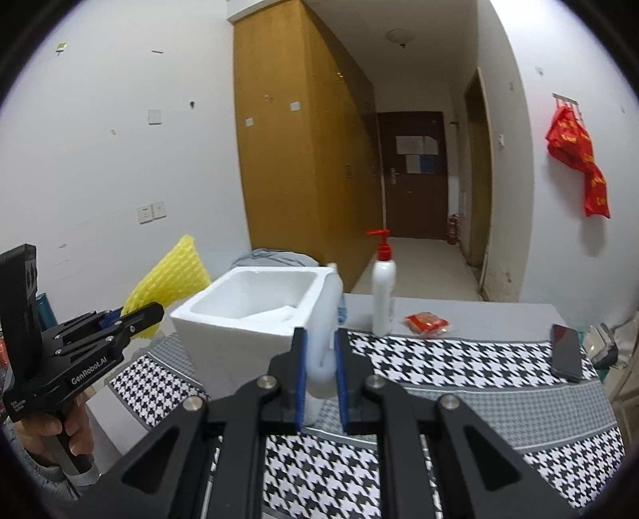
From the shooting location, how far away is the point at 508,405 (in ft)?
0.773

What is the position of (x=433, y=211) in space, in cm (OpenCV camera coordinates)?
(177.7, -93.7, 345.7)

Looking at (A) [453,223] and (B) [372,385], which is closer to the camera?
(B) [372,385]

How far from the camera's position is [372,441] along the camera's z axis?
247 mm

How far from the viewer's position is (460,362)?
345mm

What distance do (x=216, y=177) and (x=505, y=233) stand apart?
199.7 cm

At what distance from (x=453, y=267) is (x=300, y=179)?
207.9 centimetres

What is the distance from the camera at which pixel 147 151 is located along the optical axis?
2.972 feet

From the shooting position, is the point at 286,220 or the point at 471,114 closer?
the point at 286,220

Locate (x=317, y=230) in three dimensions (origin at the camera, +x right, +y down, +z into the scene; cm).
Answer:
(-1.6, -26.1, 155.5)

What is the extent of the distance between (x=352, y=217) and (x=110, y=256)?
6.229ft

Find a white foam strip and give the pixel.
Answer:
(326, 319)

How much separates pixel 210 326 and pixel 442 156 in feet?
12.754

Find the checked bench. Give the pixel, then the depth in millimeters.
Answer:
(459, 359), 350 millimeters

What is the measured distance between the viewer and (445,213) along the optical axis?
338.8cm

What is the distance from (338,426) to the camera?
275 mm

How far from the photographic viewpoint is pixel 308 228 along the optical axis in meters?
1.574

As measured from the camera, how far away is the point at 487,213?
7.149 ft

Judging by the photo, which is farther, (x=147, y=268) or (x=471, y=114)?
(x=471, y=114)

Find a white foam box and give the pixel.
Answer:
[240, 319]
